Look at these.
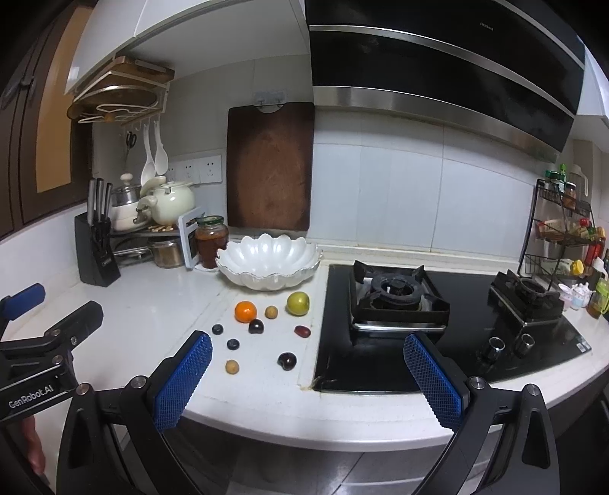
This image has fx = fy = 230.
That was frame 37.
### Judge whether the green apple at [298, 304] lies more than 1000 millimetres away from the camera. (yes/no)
no

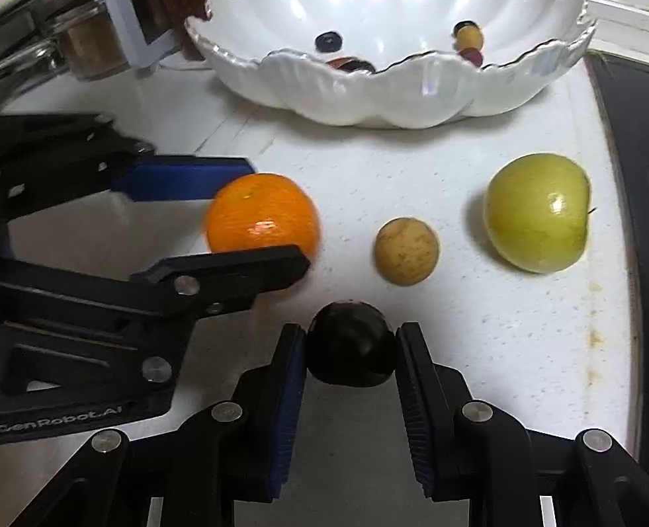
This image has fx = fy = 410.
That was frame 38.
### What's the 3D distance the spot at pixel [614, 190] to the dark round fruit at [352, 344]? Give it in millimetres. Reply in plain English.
It comes to 171 millimetres.

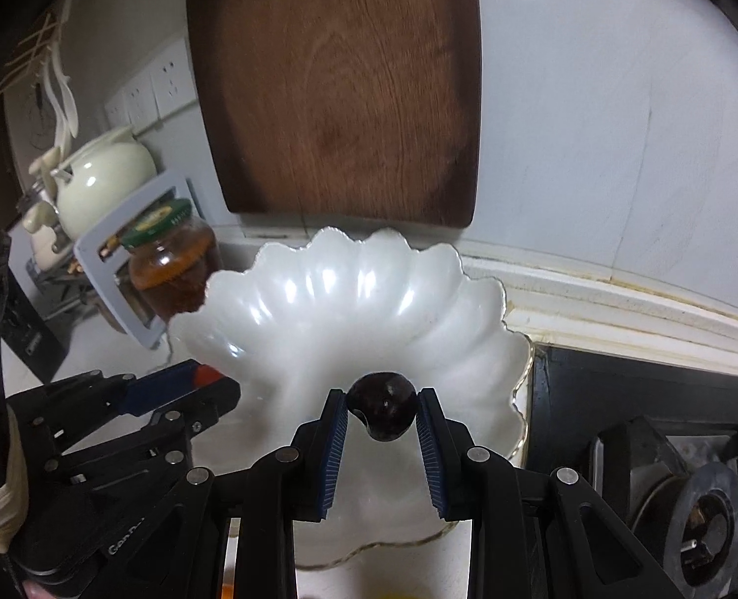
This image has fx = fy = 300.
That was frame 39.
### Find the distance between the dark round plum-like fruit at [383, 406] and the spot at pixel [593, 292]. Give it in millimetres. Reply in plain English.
Best guess: 263 millimetres.

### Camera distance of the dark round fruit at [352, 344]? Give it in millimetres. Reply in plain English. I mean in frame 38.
That's 117 millimetres.

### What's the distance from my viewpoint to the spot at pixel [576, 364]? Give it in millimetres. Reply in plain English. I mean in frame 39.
Somewhere near 225 millimetres.

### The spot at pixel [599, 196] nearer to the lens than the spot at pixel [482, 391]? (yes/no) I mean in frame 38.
no

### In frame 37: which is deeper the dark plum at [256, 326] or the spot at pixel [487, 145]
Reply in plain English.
The spot at pixel [487, 145] is further away.

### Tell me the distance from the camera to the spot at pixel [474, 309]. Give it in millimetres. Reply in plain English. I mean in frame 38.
About 155 millimetres from the camera.

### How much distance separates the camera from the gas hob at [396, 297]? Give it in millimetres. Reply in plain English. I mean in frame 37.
Approximately 456 millimetres.

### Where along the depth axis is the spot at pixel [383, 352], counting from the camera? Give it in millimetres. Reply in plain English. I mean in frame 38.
The depth is 119 millimetres.

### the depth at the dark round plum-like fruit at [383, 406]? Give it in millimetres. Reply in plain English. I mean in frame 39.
Estimated at 109 millimetres.

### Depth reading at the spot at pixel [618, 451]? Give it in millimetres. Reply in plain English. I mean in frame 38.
Around 59 millimetres.

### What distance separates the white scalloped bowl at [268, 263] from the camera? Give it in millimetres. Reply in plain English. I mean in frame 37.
Its depth is about 699 millimetres.

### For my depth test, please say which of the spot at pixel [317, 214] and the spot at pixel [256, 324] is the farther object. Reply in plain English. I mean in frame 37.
The spot at pixel [317, 214] is further.

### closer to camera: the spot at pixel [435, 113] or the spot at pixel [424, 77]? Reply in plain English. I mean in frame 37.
The spot at pixel [424, 77], by the look of it.

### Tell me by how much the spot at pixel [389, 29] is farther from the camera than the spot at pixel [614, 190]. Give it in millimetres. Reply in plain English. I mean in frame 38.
140 millimetres more distance.

